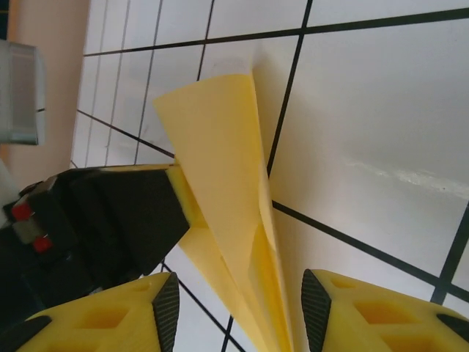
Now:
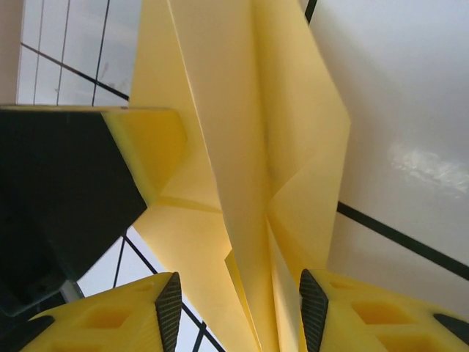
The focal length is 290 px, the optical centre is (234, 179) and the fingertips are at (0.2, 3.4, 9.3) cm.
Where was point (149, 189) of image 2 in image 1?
[191, 216]
